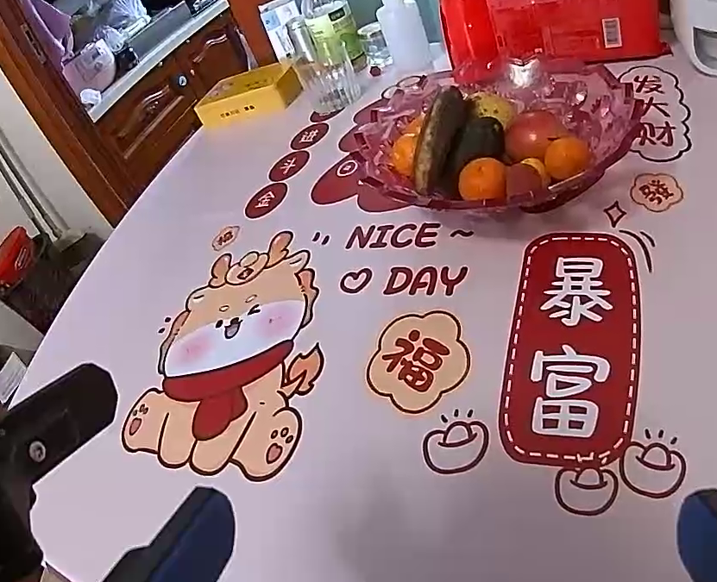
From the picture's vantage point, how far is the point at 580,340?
353mm

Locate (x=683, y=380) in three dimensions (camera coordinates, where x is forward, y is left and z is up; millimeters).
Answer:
(300, -216, -58)

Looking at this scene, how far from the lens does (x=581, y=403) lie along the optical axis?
321mm

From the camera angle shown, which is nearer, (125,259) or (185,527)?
(185,527)

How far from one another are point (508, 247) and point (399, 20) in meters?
0.455

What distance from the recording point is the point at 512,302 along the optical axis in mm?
399

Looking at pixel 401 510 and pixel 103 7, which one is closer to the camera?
pixel 401 510

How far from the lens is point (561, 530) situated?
272 mm

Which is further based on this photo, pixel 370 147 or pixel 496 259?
pixel 370 147

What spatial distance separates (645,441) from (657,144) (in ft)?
1.088

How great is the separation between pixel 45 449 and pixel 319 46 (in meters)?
0.800

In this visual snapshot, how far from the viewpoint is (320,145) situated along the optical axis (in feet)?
2.244

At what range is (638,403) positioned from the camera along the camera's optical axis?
304 mm

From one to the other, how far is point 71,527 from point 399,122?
530 millimetres

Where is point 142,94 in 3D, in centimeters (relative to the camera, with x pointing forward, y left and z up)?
(159.7, 74.8, 66.4)

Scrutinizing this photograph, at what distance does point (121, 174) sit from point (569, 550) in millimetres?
1592

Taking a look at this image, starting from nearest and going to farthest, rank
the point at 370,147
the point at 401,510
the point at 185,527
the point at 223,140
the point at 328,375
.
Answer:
the point at 185,527
the point at 401,510
the point at 328,375
the point at 370,147
the point at 223,140

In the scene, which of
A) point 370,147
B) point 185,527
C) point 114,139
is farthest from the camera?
point 114,139

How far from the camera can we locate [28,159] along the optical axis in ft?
4.672

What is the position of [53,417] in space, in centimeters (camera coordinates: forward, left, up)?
(11.5, 7.9, -2.9)

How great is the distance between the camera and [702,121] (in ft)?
1.525

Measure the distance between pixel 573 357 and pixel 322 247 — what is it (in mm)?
280

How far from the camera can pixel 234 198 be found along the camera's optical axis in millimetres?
676
